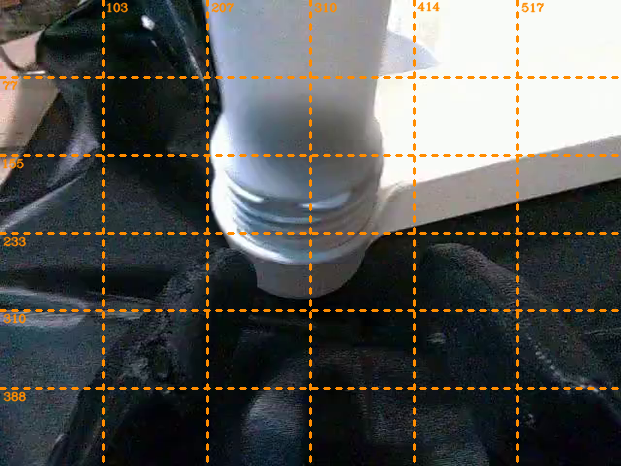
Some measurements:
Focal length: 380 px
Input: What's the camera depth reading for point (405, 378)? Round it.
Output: It's 12 centimetres away.
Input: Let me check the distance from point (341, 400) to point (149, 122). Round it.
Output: My estimate is 15 centimetres.
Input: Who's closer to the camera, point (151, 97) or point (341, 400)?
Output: Point (341, 400) is in front.
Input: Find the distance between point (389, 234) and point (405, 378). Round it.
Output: ~5 centimetres
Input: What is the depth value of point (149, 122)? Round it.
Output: 18 centimetres.
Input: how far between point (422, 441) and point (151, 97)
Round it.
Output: 19 centimetres
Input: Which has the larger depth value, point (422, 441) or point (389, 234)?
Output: Point (389, 234) is more distant.
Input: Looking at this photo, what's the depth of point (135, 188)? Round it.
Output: Estimated at 16 centimetres.
